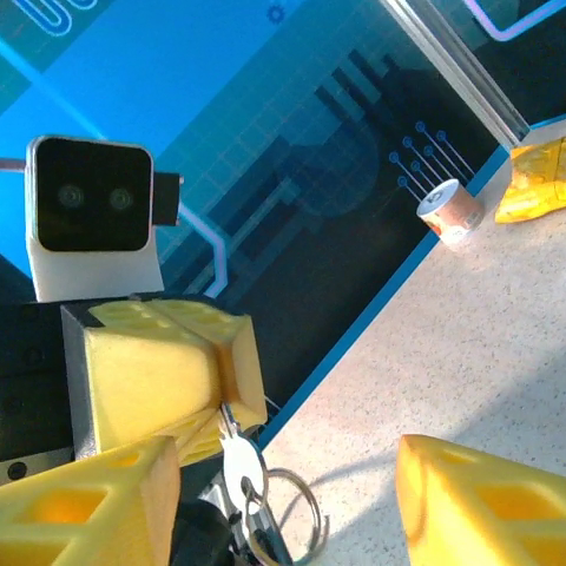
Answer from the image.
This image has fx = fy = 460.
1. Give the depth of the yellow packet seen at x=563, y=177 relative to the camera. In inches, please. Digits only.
20.5
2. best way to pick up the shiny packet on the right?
Pinch it gently across its middle, since it looks soft and crinkly and could crush or slip.
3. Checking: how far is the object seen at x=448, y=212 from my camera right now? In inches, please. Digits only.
26.2
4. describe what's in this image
A wrist view of a blue and black printed mat on a speckled pale surface, with yellow gripper fingers, a key on a ring, a small camera-like device, a small cylinder and a shiny yellow packet.
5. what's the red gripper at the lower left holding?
That gripper is yellow, not red, and it's holding a key on a metal ring.
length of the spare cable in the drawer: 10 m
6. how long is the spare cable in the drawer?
10 m
